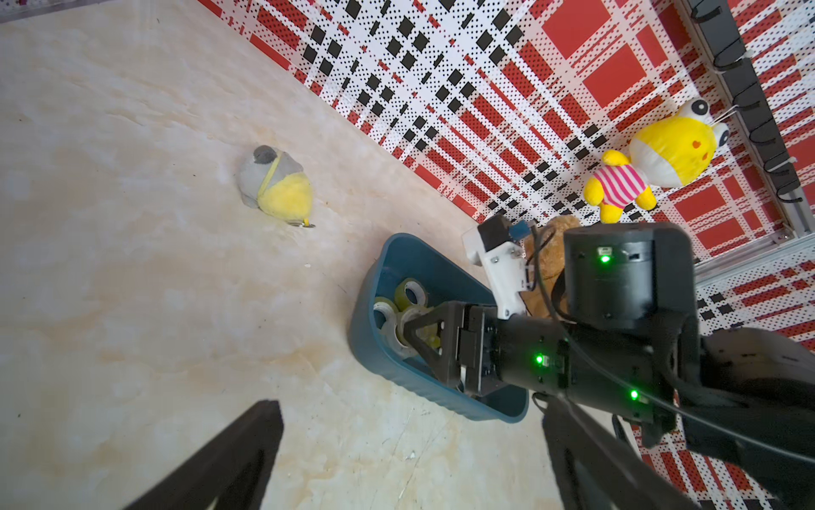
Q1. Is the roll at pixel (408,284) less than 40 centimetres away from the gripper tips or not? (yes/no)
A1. yes

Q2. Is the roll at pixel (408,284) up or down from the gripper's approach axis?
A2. down

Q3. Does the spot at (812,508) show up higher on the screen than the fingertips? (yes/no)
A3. no

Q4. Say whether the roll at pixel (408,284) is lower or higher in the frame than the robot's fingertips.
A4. higher

